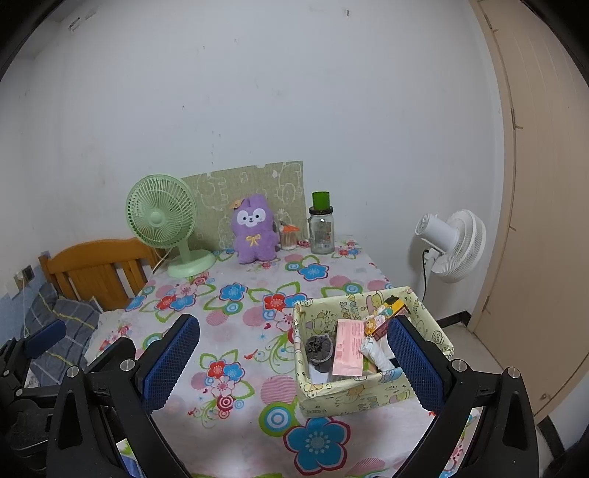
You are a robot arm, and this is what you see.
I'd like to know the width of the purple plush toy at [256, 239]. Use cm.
12 centimeters
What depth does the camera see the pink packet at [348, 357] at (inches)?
11 inches
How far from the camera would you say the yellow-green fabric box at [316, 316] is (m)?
0.35 meters
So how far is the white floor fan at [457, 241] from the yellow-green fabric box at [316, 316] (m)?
0.65 meters
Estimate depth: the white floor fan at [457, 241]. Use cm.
66 centimeters
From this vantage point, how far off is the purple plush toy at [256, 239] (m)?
0.68 meters
